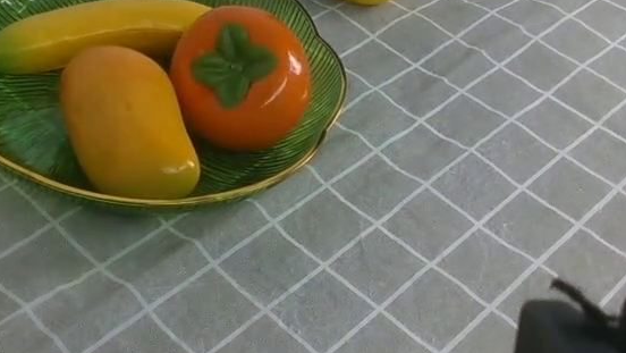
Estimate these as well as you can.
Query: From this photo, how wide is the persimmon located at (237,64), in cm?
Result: approx. 7.9 cm
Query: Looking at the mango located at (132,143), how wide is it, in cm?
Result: approx. 6.1 cm
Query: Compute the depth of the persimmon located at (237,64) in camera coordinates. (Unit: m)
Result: approx. 0.580 m
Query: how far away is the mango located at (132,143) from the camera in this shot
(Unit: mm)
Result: approx. 543 mm
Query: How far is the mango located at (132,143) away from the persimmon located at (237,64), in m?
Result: approx. 0.081 m
